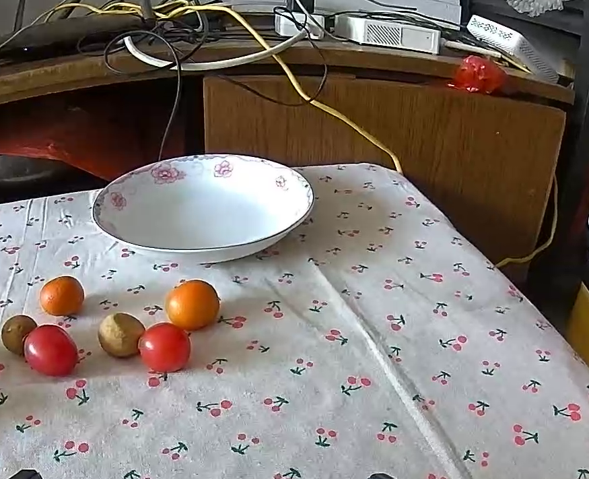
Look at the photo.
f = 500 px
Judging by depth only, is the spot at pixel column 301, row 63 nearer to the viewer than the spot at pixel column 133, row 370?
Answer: No.
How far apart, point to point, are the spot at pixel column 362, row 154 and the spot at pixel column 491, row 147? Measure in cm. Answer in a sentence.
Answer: From the spot at pixel column 362, row 154 to the spot at pixel column 491, row 147 it is 15.8 cm.
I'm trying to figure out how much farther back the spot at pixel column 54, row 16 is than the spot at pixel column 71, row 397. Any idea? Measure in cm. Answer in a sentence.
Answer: The difference in camera distance, the spot at pixel column 54, row 16 minus the spot at pixel column 71, row 397, is 39.6 cm.
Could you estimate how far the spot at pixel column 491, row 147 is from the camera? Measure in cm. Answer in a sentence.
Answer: The spot at pixel column 491, row 147 appears at a camera distance of 55.4 cm.
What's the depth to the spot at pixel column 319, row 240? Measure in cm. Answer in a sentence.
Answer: From where the picture was taken, the spot at pixel column 319, row 240 is about 41.3 cm away.
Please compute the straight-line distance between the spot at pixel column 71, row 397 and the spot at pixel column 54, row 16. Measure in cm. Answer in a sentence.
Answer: Measured point to point, the spot at pixel column 71, row 397 and the spot at pixel column 54, row 16 are 63.0 cm apart.
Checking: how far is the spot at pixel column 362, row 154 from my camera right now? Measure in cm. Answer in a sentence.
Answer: The distance between the lens and the spot at pixel column 362, row 154 is 54.2 cm.
